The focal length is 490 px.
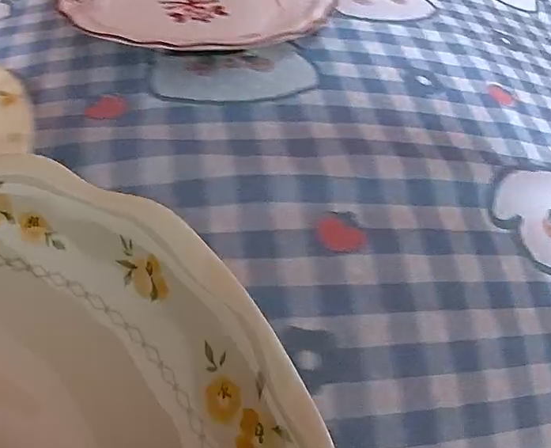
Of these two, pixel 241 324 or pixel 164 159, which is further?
pixel 164 159

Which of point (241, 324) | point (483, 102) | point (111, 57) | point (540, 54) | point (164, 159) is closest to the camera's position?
point (241, 324)

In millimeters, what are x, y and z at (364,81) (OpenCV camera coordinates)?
(57, -89, 290)

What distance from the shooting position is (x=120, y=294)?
11.3 centimetres

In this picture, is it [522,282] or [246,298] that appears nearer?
[246,298]

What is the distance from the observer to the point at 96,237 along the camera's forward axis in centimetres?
11.3

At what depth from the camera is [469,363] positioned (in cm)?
19.6

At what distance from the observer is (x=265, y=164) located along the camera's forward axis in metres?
0.238

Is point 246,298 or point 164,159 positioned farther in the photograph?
point 164,159

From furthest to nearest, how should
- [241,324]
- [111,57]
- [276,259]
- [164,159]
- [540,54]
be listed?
1. [540,54]
2. [111,57]
3. [164,159]
4. [276,259]
5. [241,324]

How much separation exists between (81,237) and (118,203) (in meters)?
0.013

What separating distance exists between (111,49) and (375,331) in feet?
0.736

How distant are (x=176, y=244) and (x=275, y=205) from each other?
4.69 inches

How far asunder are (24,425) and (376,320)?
0.144 metres

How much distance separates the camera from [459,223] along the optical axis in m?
0.238

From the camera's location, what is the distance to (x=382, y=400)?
0.181 meters

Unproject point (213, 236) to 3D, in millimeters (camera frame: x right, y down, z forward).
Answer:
(-27, 5, 210)

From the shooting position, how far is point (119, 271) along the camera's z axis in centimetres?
11.3

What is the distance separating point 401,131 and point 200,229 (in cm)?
13.2

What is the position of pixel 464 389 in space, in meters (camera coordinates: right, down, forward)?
(0.083, 0.064, 0.189)

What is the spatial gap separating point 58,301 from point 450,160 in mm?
222

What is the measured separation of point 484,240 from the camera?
23.5 centimetres

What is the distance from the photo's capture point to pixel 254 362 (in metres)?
0.098
